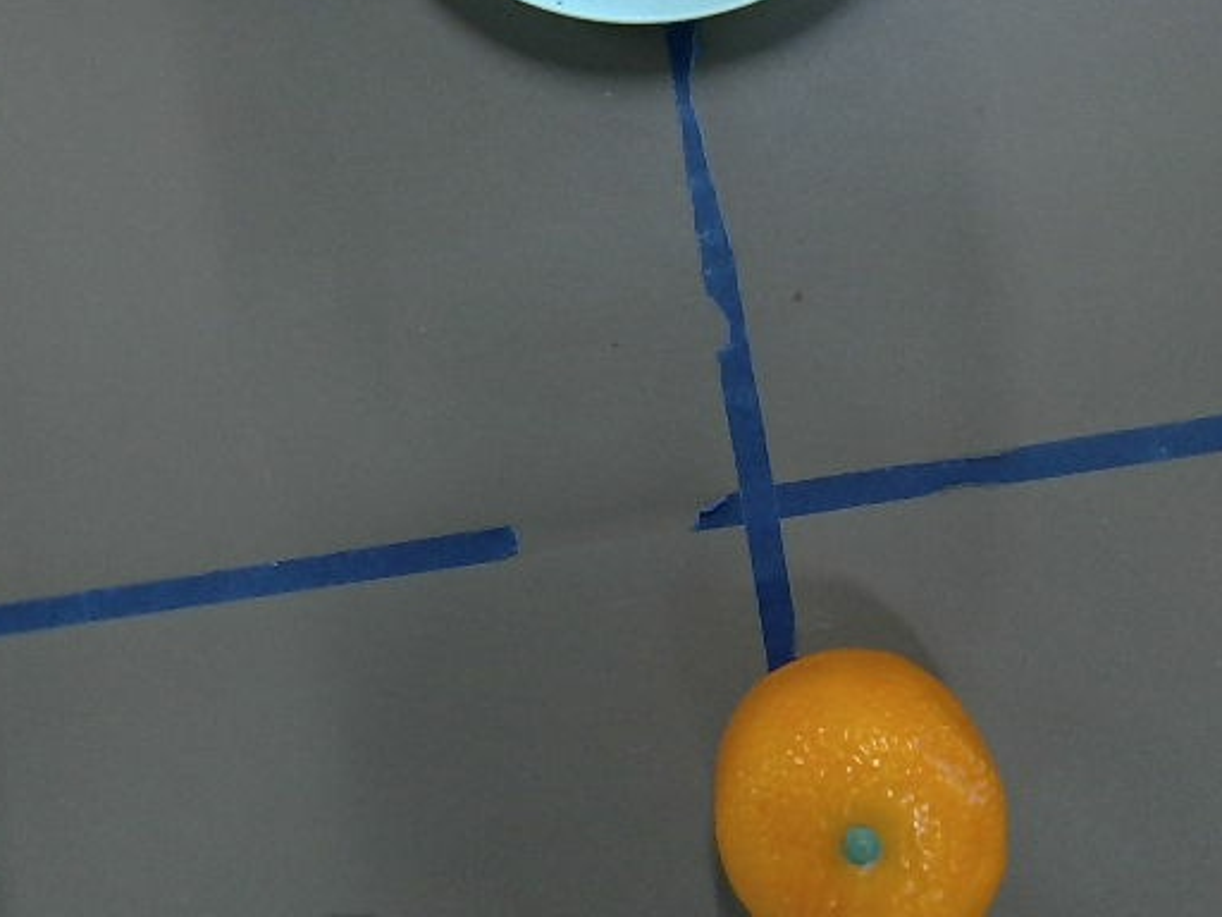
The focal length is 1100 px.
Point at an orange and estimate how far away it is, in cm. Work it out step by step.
Location: (860, 796)
Edges: (717, 783), (1001, 783)
Span in the image = 1001 - 717 = 284 px
True span ≈ 6.7 cm
Distance = focal length · true span / span in the image = 1100 · 6.7 / 284 = 26.0 cm
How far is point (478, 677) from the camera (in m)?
0.325
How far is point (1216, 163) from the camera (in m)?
0.306
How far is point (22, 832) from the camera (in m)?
0.340
